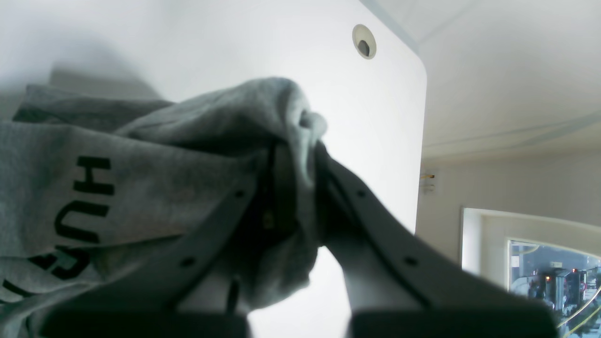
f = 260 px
| distant one of pixel [288, 100], pixel [413, 141] | Pixel [413, 141] |
| distance camera to pixel [303, 263] | 9.5 cm |
| distance pixel [490, 170] to pixel [303, 263] | 144.3 cm |
| est. distance pixel [92, 49] to pixel [288, 100] | 24.4 cm |
